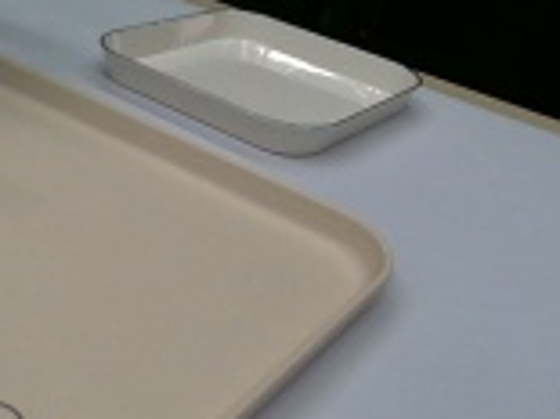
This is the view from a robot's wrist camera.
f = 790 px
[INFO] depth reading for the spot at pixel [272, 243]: 31.4cm
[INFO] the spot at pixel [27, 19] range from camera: 49.5cm
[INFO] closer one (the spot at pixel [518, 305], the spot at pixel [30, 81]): the spot at pixel [518, 305]
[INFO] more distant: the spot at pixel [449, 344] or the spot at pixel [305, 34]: the spot at pixel [305, 34]
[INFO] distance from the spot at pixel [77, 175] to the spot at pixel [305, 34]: 24.3cm
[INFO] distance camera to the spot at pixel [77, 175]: 32.9cm
